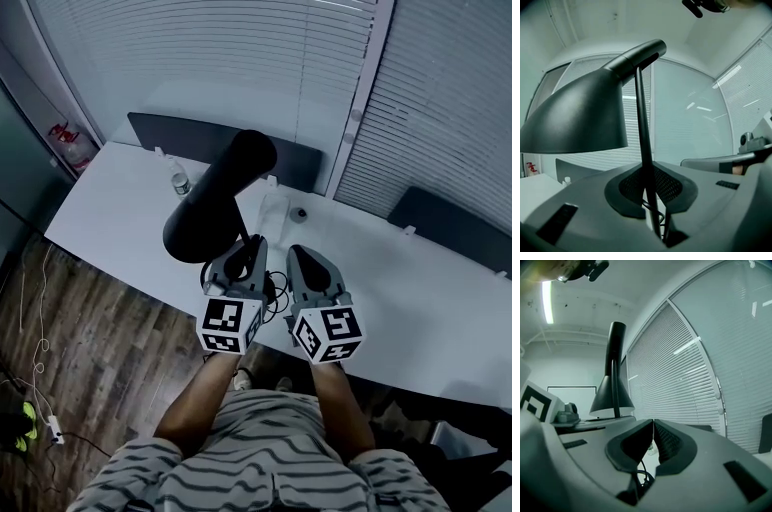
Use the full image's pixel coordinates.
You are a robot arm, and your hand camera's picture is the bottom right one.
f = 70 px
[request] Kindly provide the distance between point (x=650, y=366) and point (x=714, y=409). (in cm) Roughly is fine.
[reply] ~75 cm
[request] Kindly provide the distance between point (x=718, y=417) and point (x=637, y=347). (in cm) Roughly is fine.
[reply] ~133 cm
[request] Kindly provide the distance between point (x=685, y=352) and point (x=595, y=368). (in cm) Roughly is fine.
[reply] ~236 cm
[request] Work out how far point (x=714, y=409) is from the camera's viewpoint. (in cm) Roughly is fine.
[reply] ~33 cm
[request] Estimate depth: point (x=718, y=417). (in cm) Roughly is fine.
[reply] ~31 cm
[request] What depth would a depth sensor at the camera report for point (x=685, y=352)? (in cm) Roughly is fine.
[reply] ~50 cm
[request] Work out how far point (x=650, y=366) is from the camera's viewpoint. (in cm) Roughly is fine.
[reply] ~87 cm
